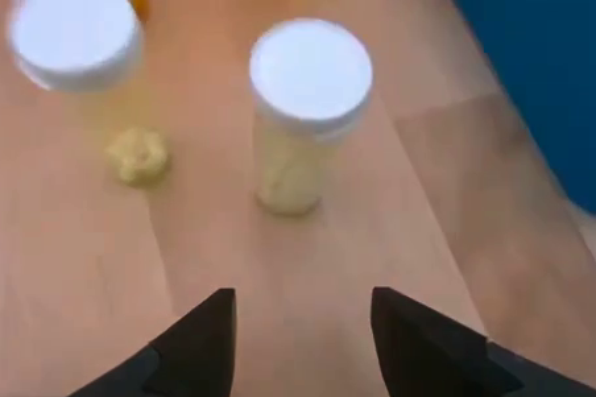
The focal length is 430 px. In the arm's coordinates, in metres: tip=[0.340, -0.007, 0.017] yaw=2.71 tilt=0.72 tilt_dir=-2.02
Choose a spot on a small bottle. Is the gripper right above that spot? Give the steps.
Small bottle: at (309, 60)
Spot straight below the gripper: (304, 327)
Offset right in the image ≈ -0.003 m
Offset up in the image ≈ 0.047 m
Image right, in the arm's axes = (cos(yaw), sin(yaw)) = (cos(2.71), sin(2.71)) = (-0.908, 0.418)
Image up, in the arm's axes = (-sin(yaw), cos(yaw)) = (-0.418, -0.908)
Move = offset right · image right + offset up · image up = -0.003 · (-0.908, 0.418) + 0.047 · (-0.418, -0.908) = (-0.017, -0.044) m
New position = tip + move = (0.340, -0.007) + (-0.017, -0.044) = (0.323, -0.051) m
Distance to move = √((-0.017)² + (-0.044)²) = 0.047 m
Lined up (within 0.02 m)? 0.047 ≥ 0.02, so no
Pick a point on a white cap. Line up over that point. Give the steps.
White cap: at (75, 37)
Spot straight below the gripper: (304, 327)
Offset right in the image ≈ -0.052 m
Offset up in the image ≈ 0.048 m
Image right, in the arm's axes = (cos(yaw), sin(yaw)) = (cos(2.71), sin(2.71)) = (-0.908, 0.418)
Image up, in the arm's axes = (-sin(yaw), cos(yaw)) = (-0.418, -0.908)
Move = offset right · image right + offset up · image up = -0.052 · (-0.908, 0.418) + 0.048 · (-0.418, -0.908) = (0.027, -0.065) m
New position = tip + move = (0.340, -0.007) + (0.027, -0.065) = (0.367, -0.072) m
Distance to move = √(0.027² + (-0.065)²) = 0.070 m
Lined up before the move (within 0.02 m)? 0.070 ≥ 0.02, so no
